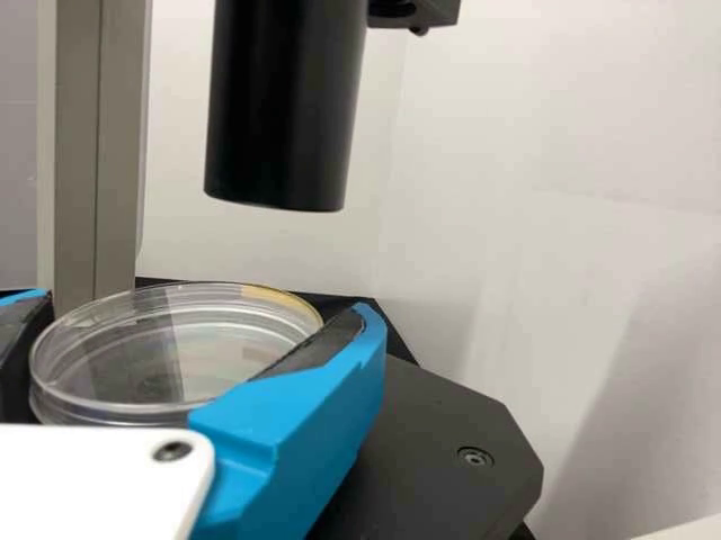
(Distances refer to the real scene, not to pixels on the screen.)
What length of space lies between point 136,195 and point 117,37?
0.07 m

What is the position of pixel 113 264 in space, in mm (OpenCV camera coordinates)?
(-129, -2, 266)

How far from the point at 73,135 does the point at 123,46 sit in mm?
48

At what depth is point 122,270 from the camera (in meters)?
0.27

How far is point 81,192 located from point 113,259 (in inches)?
1.47

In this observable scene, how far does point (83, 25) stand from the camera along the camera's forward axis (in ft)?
0.75

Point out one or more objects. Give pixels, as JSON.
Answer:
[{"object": "condenser tube", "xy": [284, 113]}, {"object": "petri dish", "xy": [170, 354]}]

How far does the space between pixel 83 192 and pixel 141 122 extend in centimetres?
4.6

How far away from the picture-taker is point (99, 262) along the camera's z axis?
0.857 ft

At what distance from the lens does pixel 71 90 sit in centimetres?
23.2

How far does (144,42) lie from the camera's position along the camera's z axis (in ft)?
0.84

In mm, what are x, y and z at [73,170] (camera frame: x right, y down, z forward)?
(-136, -47, 242)

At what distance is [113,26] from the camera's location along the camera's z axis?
0.24 metres

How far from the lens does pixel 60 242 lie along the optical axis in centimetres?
24.5

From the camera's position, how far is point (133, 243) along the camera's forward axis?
272 mm
